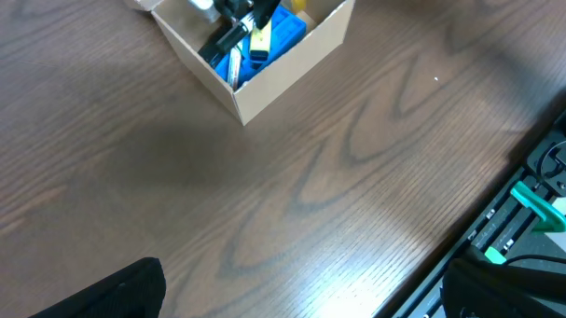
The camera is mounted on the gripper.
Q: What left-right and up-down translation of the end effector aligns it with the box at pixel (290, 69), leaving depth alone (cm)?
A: About 1.2 cm to the left and 1.8 cm up.
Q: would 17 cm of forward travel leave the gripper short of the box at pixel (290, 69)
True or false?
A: True
